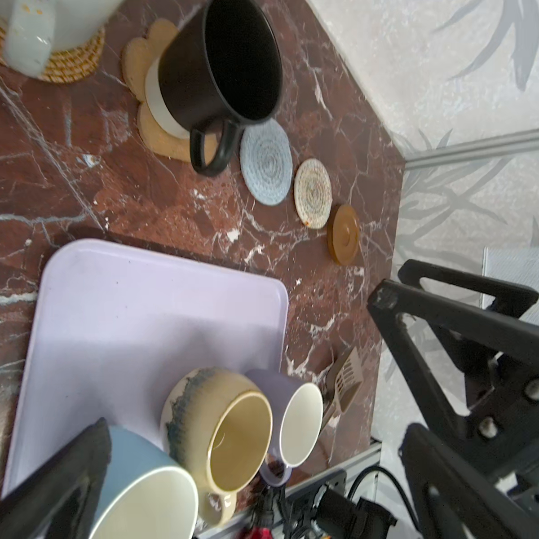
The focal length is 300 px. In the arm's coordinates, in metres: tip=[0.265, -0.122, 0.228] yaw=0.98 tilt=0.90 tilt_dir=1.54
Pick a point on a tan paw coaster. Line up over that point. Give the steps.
Tan paw coaster: pixel (144, 49)
Spot straight below the gripper: (52, 332)
Error right in the picture: about 0.077 m
Error up in the picture: about 0.236 m
Picture right, in the arm's axes = (cos(yaw), sin(yaw)) = (cos(0.98), sin(0.98)) = (0.557, 0.830)
Picture up, in the arm's axes = (-sin(yaw), cos(yaw)) = (-0.830, 0.557)
Move = error right * picture right + error up * picture up = 0.077 * (0.557, 0.830) + 0.236 * (-0.830, 0.557) = (-0.153, 0.195) m
New position = tip + move = (0.265, -0.122) + (-0.153, 0.195) = (0.112, 0.073) m
Length of the move = sqrt((-0.153)^2 + 0.195^2) = 0.248 m
Already lined up (within 0.02 m)? 0.248 >= 0.02, so no
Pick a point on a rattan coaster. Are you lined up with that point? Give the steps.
Rattan coaster: pixel (72, 64)
Spot straight below the gripper: (52, 332)
Error right in the picture: about 0.017 m
Error up in the picture: about 0.199 m
Picture right, in the arm's axes = (cos(yaw), sin(yaw)) = (cos(0.98), sin(0.98)) = (0.557, 0.830)
Picture up, in the arm's axes = (-sin(yaw), cos(yaw)) = (-0.830, 0.557)
Move = error right * picture right + error up * picture up = 0.017 * (0.557, 0.830) + 0.199 * (-0.830, 0.557) = (-0.156, 0.125) m
New position = tip + move = (0.265, -0.122) + (-0.156, 0.125) = (0.109, 0.003) m
Length of the move = sqrt((-0.156)^2 + 0.125^2) = 0.200 m
Lined up (within 0.02 m)? 0.200 >= 0.02, so no
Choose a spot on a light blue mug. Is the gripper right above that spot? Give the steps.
Light blue mug: pixel (147, 502)
Spot straight below the gripper: (52, 332)
Error right in the picture: about 0.043 m
Error up in the picture: about -0.119 m
Picture right, in the arm's axes = (cos(yaw), sin(yaw)) = (cos(0.98), sin(0.98)) = (0.557, 0.830)
Picture up, in the arm's axes = (-sin(yaw), cos(yaw)) = (-0.830, 0.557)
Move = error right * picture right + error up * picture up = 0.043 * (0.557, 0.830) + (-0.119) * (-0.830, 0.557) = (0.123, -0.031) m
New position = tip + move = (0.265, -0.122) + (0.123, -0.031) = (0.388, -0.153) m
Length of the move = sqrt(0.123^2 + (-0.031)^2) = 0.127 m
Lined up (within 0.02 m)? 0.127 >= 0.02, so no
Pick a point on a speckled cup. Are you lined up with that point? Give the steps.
Speckled cup: pixel (216, 416)
Spot straight below the gripper: (52, 332)
Error right in the picture: about 0.097 m
Error up in the picture: about -0.071 m
Picture right, in the arm's axes = (cos(yaw), sin(yaw)) = (cos(0.98), sin(0.98)) = (0.557, 0.830)
Picture up, in the arm's axes = (-sin(yaw), cos(yaw)) = (-0.830, 0.557)
Move = error right * picture right + error up * picture up = 0.097 * (0.557, 0.830) + (-0.071) * (-0.830, 0.557) = (0.113, 0.041) m
New position = tip + move = (0.265, -0.122) + (0.113, 0.041) = (0.378, -0.081) m
Length of the move = sqrt(0.113^2 + 0.041^2) = 0.120 m
Lined up (within 0.02 m)? 0.120 >= 0.02, so no
